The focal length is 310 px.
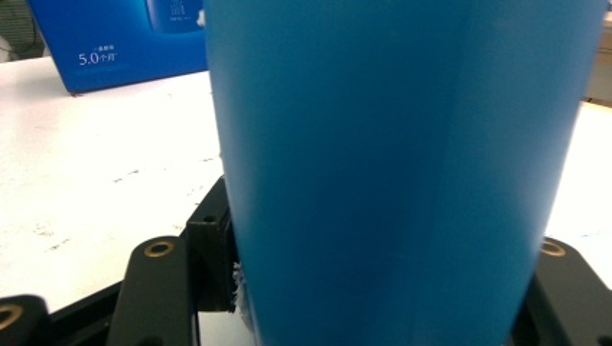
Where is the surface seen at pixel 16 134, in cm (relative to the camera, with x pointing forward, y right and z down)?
(23.9, -22.1, -2.9)

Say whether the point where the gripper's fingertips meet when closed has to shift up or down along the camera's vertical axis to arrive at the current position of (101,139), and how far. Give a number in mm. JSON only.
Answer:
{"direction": "up", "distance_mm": 31}

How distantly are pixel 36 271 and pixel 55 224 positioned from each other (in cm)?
3.1

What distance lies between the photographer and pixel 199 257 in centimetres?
8.1

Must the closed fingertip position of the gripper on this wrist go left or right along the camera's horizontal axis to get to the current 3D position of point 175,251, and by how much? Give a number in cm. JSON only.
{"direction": "left", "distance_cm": 4.0}

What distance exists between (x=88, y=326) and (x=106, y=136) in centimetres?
20.7

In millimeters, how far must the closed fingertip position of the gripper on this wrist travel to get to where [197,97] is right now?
236

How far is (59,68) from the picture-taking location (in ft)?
0.972

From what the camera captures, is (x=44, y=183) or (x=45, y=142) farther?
(x=45, y=142)

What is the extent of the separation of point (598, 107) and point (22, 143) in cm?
46.4

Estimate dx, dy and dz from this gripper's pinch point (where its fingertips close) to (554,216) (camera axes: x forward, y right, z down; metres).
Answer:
(0.042, 0.115, 0.016)

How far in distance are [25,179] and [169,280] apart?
186mm

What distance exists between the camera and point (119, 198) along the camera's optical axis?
171 mm

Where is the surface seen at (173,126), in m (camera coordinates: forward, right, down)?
(0.249, -0.105, -0.037)

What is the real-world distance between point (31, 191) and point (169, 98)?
151 mm

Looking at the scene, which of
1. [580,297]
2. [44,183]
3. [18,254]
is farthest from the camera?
[44,183]

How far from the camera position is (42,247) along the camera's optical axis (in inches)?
5.56

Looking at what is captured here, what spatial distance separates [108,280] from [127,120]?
0.174m

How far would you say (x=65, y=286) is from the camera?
0.403 feet

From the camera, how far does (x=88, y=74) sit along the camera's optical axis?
31.1cm

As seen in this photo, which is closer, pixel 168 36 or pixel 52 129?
pixel 52 129

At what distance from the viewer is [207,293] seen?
8.3 centimetres

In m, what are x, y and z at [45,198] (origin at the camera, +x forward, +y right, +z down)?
(0.172, -0.143, 0.014)

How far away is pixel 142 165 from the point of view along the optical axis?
19.9 cm

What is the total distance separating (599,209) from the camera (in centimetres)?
15.8

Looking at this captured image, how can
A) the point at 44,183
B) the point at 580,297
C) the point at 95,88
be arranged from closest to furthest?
the point at 580,297, the point at 44,183, the point at 95,88

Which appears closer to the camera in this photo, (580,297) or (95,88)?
(580,297)
